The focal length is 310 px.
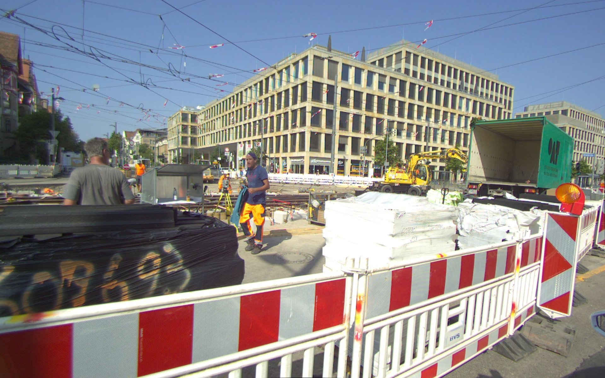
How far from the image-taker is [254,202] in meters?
5.79

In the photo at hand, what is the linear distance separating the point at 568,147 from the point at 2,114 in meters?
71.7

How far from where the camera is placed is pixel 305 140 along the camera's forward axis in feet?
157

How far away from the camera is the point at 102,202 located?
302cm

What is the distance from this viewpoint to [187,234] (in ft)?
30.5

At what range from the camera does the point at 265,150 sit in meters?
59.4

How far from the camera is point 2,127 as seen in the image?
50197 millimetres

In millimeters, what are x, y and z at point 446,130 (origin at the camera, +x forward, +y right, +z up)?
(66678, 30524, 12621)

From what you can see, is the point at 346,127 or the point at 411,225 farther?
the point at 346,127

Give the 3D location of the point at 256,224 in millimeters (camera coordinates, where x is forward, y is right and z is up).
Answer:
(5968, -929, -605)

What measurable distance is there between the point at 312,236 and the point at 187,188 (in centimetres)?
408

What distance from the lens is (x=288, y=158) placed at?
173ft

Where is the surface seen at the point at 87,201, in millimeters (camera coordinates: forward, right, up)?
(2935, -2057, -96)

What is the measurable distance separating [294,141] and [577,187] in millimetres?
36738

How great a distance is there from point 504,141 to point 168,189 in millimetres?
17005

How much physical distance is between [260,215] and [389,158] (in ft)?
146

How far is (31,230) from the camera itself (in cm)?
783

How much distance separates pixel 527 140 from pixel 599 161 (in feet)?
32.1

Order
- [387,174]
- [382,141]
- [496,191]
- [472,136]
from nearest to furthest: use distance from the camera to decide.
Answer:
1. [496,191]
2. [472,136]
3. [387,174]
4. [382,141]

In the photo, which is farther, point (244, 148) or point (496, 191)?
point (244, 148)

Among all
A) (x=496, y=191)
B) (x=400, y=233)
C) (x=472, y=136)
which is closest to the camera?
(x=400, y=233)

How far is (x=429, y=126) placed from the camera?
2504 inches

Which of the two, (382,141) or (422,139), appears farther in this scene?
(422,139)
